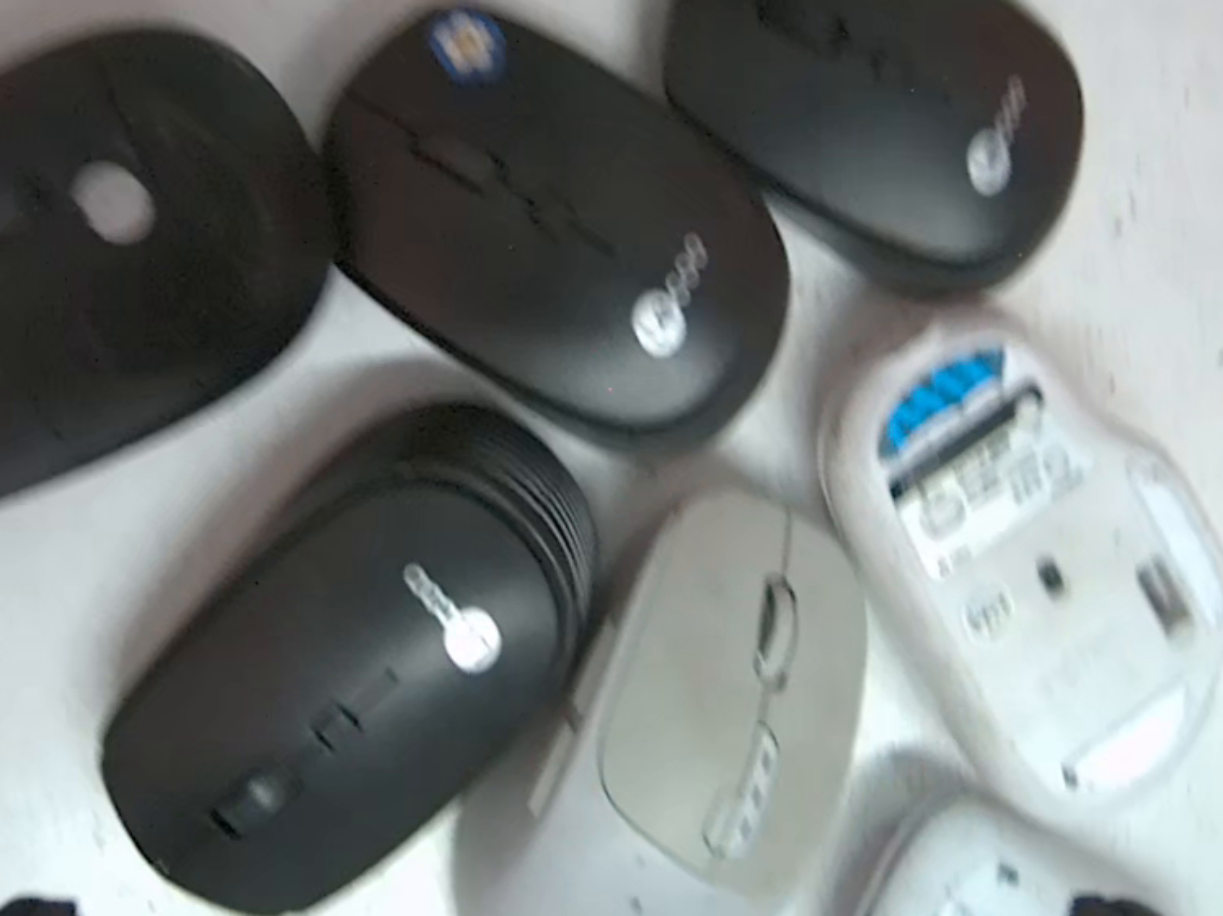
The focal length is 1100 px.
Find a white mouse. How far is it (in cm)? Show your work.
Position in the image: (641, 833)
Endpoints: (573, 698), (810, 866)
Span in the image = sqrt((810 - 573)^2 + (866 - 698)^2) = 291 px
Actual span: about 5.6 cm
Distance from the camera = focal length * actual span / span in the image = 1100 * 5.6 / 291 = 21.2 cm
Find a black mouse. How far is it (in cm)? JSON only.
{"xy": [56, 263], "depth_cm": 16.8}
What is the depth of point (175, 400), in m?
0.18
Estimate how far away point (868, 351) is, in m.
0.24
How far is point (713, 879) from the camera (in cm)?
20.0
